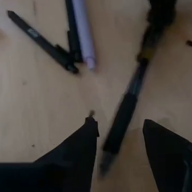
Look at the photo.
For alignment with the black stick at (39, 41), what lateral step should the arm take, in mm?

80 left

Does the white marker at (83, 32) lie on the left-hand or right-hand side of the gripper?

left

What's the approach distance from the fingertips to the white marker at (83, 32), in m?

0.077

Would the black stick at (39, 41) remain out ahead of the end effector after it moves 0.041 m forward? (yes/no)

yes

